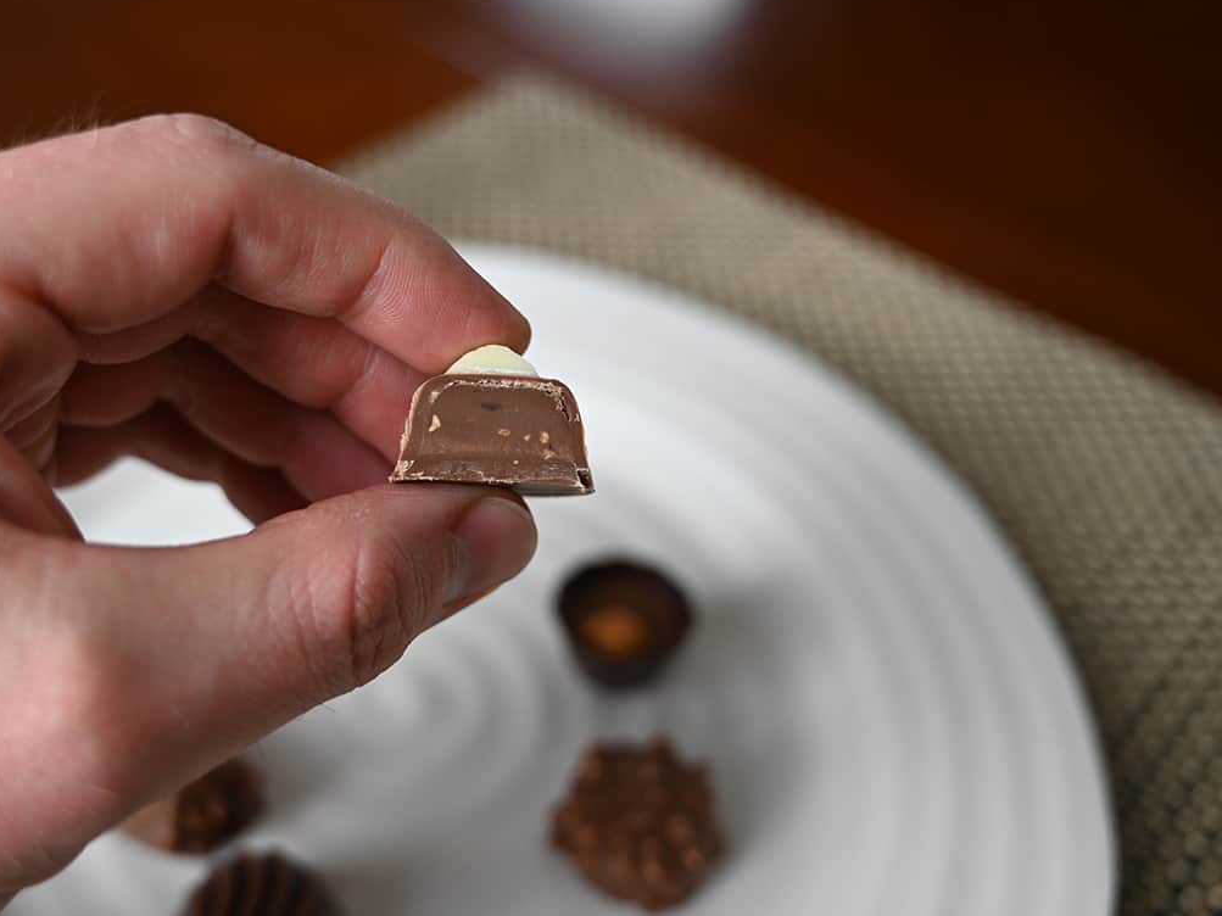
the chocolate cup with nut at x=623, y=621 camera depth:
0.363 metres
deeper object, the textured chocolate truffle at x=201, y=811 vs the chocolate candy at x=496, y=428:
the textured chocolate truffle
lens-to-surface at x=1070, y=459 distance:
0.417 metres
the surface at x=169, y=210 camera range:
0.284 metres
the surface at x=558, y=719 distance to camera:
0.366 metres
the surface at x=1144, y=571 z distance from camera:
0.394 metres
